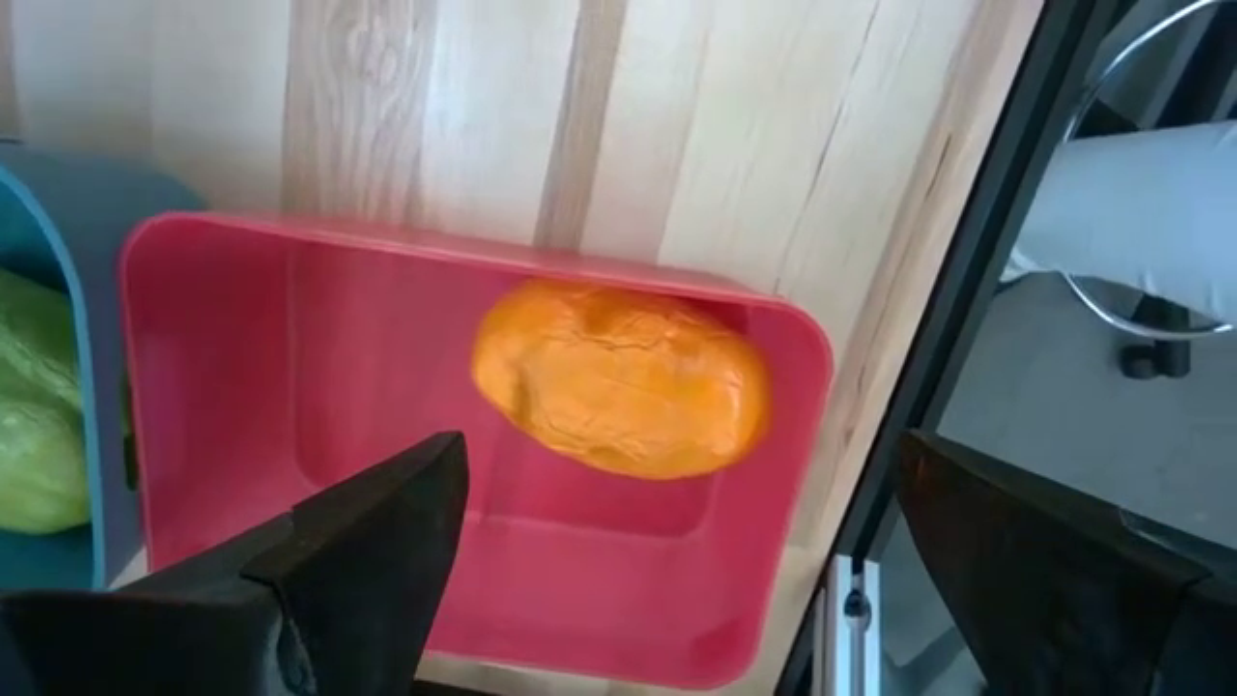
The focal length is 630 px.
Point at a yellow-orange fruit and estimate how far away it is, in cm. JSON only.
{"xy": [615, 374], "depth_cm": 17.4}
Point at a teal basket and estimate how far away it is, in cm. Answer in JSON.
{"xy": [80, 200], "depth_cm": 15.1}
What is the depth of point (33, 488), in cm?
18.4
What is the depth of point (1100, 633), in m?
0.066
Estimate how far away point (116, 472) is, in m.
0.161
